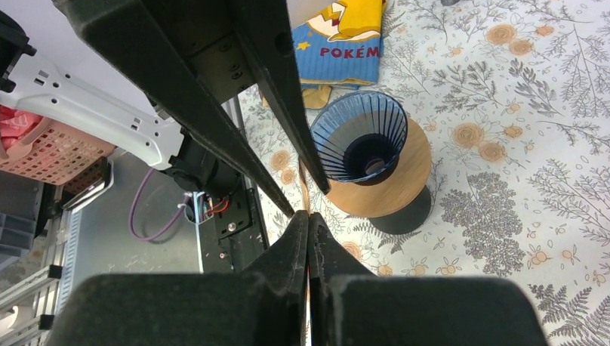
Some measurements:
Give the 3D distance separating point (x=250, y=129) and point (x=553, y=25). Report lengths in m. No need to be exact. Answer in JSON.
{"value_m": 0.52}
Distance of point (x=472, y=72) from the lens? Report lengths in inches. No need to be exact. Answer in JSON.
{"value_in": 19}
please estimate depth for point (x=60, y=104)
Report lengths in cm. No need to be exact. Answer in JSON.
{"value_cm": 39}
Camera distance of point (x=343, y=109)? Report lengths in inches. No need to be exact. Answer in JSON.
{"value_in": 13}
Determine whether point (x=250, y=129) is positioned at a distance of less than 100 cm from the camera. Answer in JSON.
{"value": true}
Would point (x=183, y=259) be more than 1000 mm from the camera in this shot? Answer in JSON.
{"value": false}
